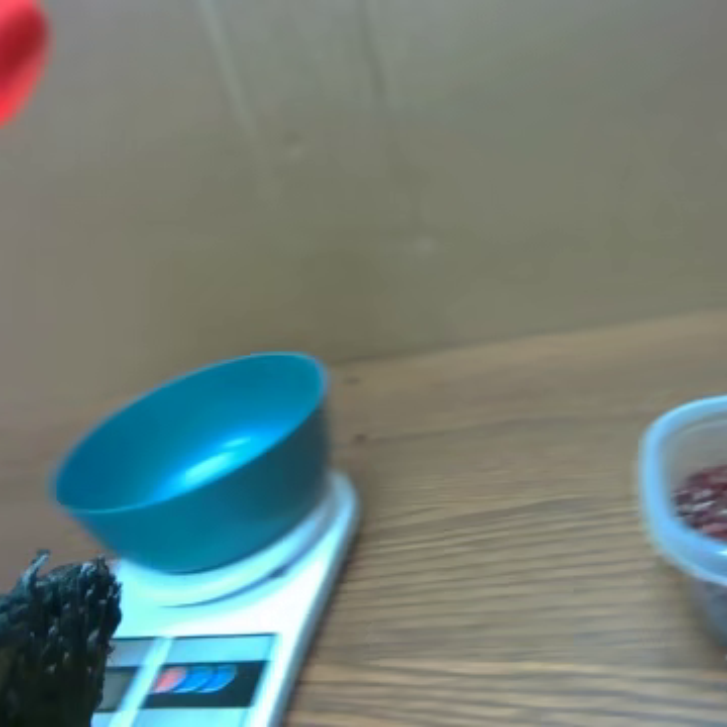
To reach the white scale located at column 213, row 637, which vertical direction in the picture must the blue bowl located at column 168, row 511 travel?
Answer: down
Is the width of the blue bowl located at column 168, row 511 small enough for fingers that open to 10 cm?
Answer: no
